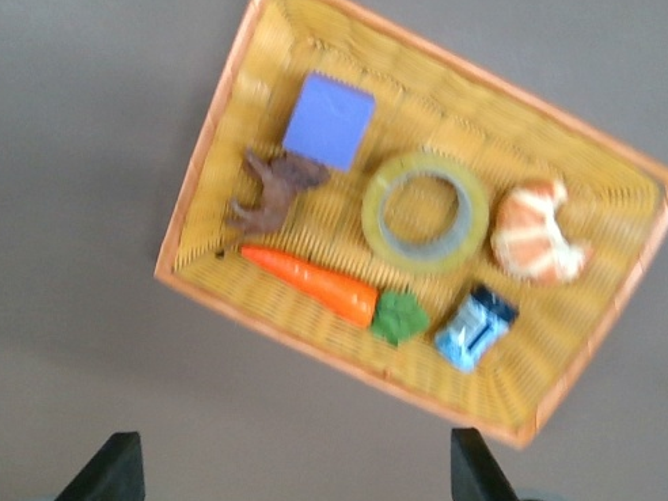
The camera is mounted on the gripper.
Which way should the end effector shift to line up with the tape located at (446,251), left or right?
right

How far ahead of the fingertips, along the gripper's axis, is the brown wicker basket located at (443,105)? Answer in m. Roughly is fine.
0.33

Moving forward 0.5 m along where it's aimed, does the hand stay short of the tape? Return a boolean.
False

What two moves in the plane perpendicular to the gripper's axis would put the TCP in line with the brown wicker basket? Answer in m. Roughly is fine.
0.11 right, then 0.15 up

